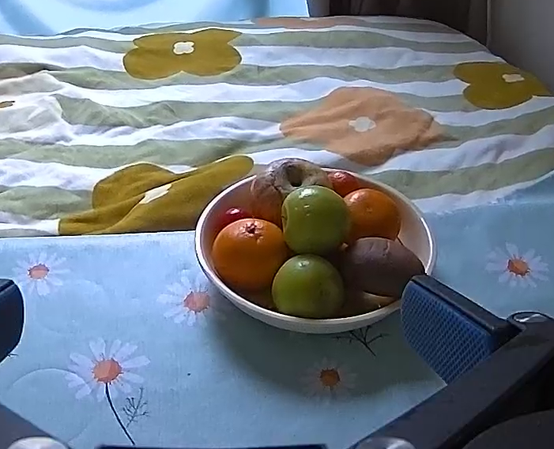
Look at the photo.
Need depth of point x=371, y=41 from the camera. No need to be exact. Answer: 136 cm.
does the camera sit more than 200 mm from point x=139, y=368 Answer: Yep.
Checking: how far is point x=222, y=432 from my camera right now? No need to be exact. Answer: 38 cm.
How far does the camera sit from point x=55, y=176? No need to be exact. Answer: 93 cm.
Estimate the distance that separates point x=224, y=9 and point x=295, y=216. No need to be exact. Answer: 142 cm.
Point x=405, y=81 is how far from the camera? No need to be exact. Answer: 121 cm.
